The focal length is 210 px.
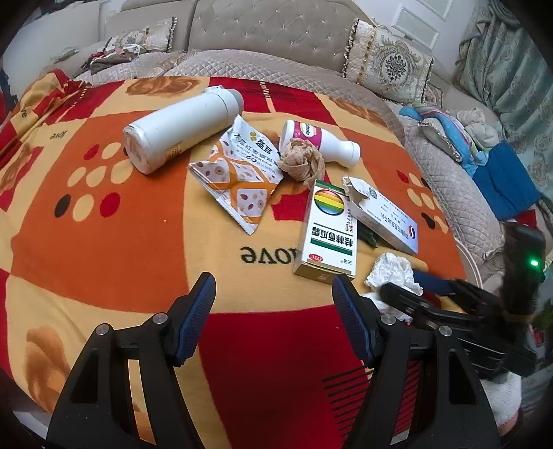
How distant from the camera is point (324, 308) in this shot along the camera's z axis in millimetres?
175

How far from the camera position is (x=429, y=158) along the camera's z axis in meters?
0.867

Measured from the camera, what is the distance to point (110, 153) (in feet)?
0.728

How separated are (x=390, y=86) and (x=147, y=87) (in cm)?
149.1

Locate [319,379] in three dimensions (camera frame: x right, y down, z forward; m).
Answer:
(0.038, 0.125, 0.138)

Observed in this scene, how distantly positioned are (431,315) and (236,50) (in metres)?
1.538

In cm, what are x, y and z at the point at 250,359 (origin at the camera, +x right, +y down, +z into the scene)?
(-1.8, 10.3, 14.0)

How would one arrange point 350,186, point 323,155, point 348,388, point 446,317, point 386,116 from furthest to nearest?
point 386,116 > point 323,155 > point 350,186 > point 348,388 > point 446,317

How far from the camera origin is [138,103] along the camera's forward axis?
0.308 m

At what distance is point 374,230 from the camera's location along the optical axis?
0.676 ft

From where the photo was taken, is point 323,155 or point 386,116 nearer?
point 323,155

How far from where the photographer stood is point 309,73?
0.935m

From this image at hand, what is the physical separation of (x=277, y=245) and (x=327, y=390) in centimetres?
14.2

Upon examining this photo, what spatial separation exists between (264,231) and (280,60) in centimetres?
127.6

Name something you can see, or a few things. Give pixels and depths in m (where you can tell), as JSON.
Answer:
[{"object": "sofa", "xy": [277, 38]}, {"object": "patterned blanket", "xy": [121, 214], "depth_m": 0.181}]

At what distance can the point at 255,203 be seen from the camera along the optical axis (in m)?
0.201

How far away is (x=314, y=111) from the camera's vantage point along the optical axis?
0.395 meters

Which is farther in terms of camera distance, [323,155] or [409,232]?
[323,155]
